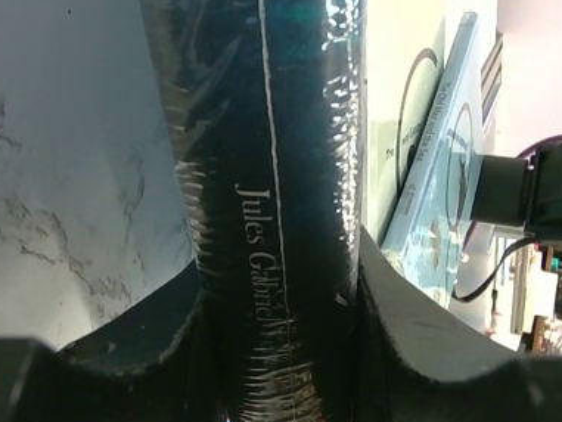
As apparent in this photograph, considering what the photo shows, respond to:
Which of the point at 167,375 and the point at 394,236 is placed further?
the point at 394,236

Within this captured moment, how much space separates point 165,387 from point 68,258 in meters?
0.087

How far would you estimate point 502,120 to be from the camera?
2.644 ft

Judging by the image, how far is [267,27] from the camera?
0.064m

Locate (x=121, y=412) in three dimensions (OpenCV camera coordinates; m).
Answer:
(-0.014, 0.017, 0.052)

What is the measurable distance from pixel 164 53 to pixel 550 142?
0.529m

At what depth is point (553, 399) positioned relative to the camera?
0.111ft

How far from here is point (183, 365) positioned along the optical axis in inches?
3.06

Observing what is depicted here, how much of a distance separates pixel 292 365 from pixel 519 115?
0.782 metres

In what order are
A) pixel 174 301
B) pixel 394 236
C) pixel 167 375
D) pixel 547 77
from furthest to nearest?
pixel 547 77 > pixel 394 236 > pixel 174 301 > pixel 167 375

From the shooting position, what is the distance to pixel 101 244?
15.3 cm

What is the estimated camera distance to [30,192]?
0.130 m

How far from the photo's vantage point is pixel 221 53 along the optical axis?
0.217ft

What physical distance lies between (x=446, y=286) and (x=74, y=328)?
0.964 feet

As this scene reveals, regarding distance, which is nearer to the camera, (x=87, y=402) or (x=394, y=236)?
(x=87, y=402)

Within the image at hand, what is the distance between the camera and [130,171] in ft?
0.519

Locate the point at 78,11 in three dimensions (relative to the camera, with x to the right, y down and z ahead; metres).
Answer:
(-0.048, -0.047, 0.133)

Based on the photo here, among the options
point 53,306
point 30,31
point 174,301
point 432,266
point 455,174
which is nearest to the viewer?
point 174,301

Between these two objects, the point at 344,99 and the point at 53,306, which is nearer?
the point at 344,99

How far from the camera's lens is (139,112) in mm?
157

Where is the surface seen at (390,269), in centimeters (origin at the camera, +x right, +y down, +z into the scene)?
(2.1, 1.1, 11.2)

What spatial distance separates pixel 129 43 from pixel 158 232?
56 mm

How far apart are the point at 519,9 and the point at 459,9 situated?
0.276 meters
